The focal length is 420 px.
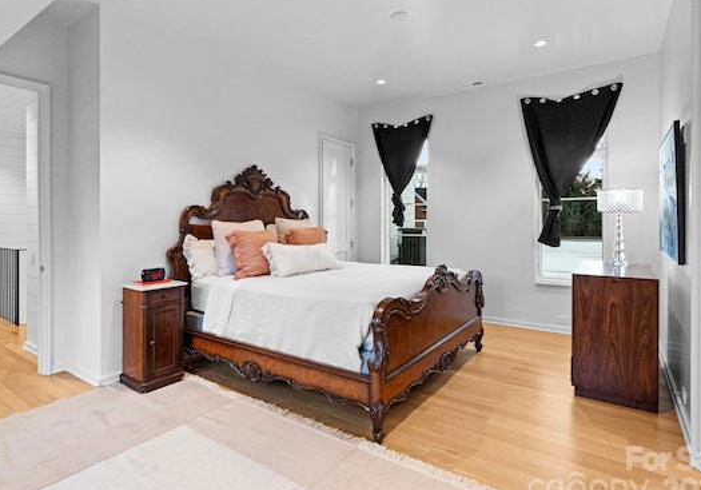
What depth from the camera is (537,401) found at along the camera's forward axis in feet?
9.91

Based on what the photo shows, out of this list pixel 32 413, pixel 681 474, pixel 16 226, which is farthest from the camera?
pixel 16 226

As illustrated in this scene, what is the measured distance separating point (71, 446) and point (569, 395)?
10.5 feet

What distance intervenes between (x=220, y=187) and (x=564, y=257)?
377cm

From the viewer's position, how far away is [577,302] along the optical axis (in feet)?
9.98

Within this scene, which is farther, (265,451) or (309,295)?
(309,295)

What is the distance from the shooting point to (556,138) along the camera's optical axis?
4.61m

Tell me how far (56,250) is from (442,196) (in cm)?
417

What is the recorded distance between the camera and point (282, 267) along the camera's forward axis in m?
3.50

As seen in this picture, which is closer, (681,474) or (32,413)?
(681,474)

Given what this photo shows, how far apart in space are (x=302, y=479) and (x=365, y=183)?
4.47 meters

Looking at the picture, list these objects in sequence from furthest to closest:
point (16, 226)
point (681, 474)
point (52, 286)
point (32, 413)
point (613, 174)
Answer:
point (16, 226), point (613, 174), point (52, 286), point (32, 413), point (681, 474)

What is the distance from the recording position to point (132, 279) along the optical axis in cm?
331

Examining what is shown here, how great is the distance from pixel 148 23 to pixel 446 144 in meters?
3.55

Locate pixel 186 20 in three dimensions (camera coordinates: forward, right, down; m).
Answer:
(3.23, -1.31, -1.79)

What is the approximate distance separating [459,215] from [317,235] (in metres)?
1.98

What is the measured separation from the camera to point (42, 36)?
3195mm

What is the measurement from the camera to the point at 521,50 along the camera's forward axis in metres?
3.97

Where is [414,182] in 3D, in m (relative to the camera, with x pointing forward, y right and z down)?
(5.83, 0.88, -0.88)

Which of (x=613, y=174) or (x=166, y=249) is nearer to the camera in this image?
(x=166, y=249)

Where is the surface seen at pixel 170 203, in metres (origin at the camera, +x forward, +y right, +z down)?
(3.55, -1.55, -0.36)

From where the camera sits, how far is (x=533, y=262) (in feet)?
15.8

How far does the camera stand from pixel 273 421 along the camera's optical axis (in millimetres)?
2649
